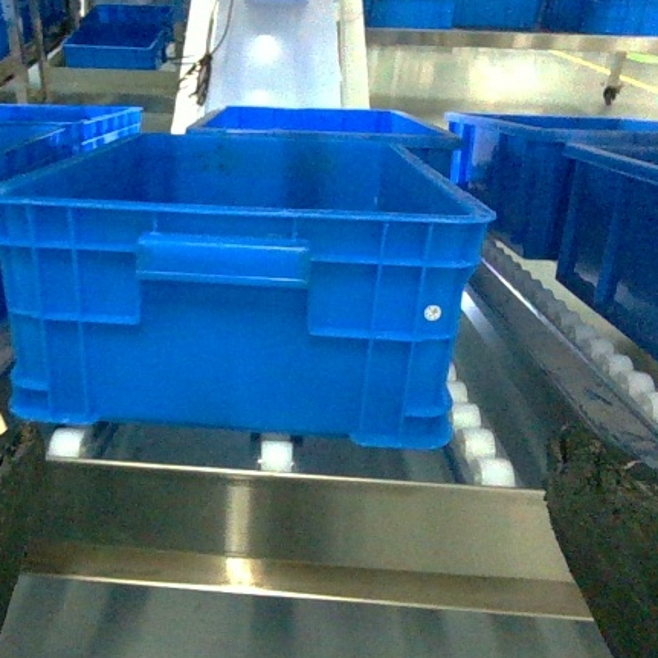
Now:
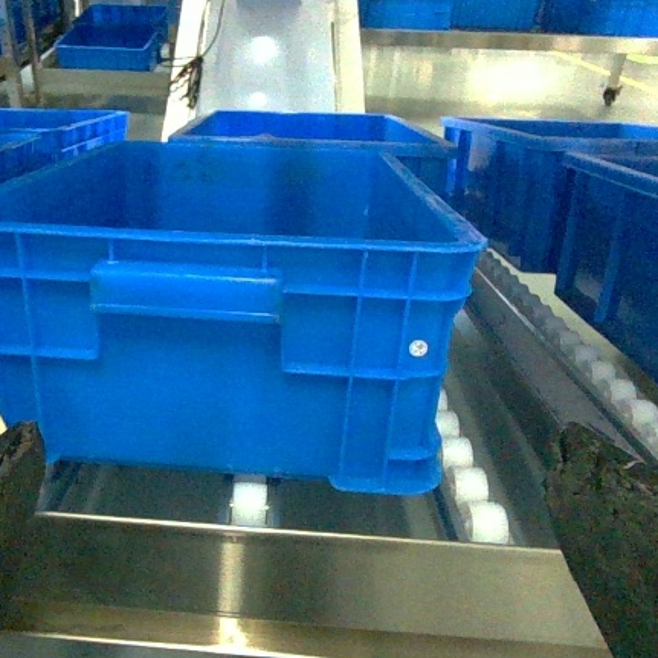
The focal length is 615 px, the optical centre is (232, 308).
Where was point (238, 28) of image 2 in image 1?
[246, 26]
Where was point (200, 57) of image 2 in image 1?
[210, 55]
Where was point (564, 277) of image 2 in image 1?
[564, 263]
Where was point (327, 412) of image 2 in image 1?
[349, 373]
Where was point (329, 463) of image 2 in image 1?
[350, 420]
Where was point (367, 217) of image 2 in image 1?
[376, 204]
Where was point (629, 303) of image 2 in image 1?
[627, 285]
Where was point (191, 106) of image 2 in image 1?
[200, 103]
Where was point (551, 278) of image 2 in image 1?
[552, 264]
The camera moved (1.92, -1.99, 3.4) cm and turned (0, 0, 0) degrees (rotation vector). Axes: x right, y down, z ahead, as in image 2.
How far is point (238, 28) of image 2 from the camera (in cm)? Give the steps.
In image 1: (246, 26)
Lens distortion: small
With the camera's turn undone = (246, 26) rotated by (0, 0, 0) degrees = (246, 26)
Disparity in x = 246 - 238 = 8 px, too small to triangulate
Depth ≈ 138.1 cm
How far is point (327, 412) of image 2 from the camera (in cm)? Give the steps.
In image 1: (349, 373)
Lens distortion: small
With the camera's turn undone = (349, 373) rotated by (0, 0, 0) degrees = (349, 373)
Disparity in y = 373 - 412 = -39 px
Pixels from centre = 373 - 308 = 65 px
Depth = (focal length × move down - pixels from centre × move ahead) / disparity = (615 × (-1.99) - 65 × 3.4) / (-39) = (-1223.85 - 221) / (-39) = -1444.85 / (-39) = 37.0 cm
